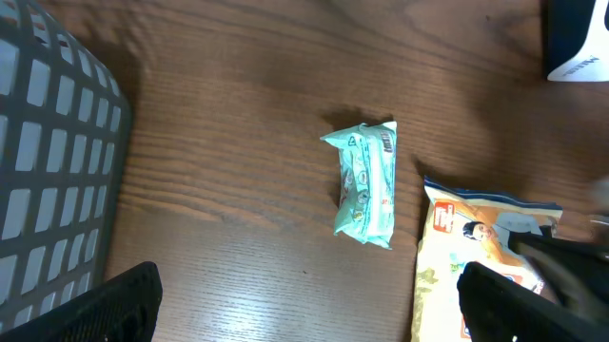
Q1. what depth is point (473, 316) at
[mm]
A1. 84

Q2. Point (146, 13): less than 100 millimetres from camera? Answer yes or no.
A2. No.

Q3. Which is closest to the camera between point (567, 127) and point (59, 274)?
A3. point (59, 274)

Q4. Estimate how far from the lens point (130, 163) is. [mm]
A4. 309

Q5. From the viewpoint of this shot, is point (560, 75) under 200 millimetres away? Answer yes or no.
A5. No.

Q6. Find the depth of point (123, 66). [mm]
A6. 315

